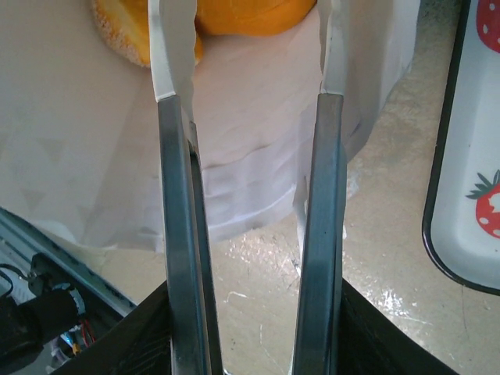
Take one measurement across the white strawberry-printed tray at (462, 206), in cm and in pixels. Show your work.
Real size ≈ 18.9 cm
Opposite edges: (461, 16), (461, 283)
Size in the image = 283 - 16 = 267 px
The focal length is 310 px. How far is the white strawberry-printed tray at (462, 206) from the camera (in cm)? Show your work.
Depth = focal length × real size / size in the image = 310 × 18.9 / 267 = 21.9 cm
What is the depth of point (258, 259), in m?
0.31
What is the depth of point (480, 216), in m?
0.23
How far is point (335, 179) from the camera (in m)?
0.08
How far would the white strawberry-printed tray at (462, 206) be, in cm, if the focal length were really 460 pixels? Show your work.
Depth = focal length × real size / size in the image = 460 × 18.9 / 267 = 32.6 cm
